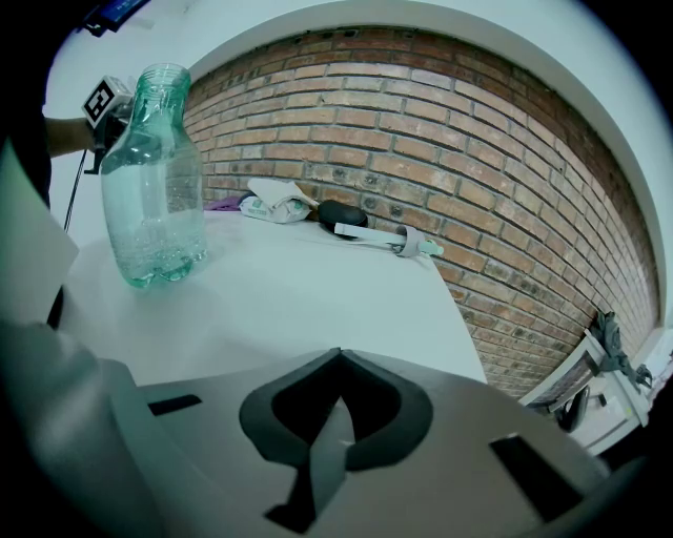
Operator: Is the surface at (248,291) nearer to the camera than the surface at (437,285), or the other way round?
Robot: surface at (248,291)
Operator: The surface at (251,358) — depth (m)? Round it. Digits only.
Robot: 0.10
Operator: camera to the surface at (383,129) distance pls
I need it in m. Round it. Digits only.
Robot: 0.33
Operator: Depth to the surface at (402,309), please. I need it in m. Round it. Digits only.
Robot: 0.18
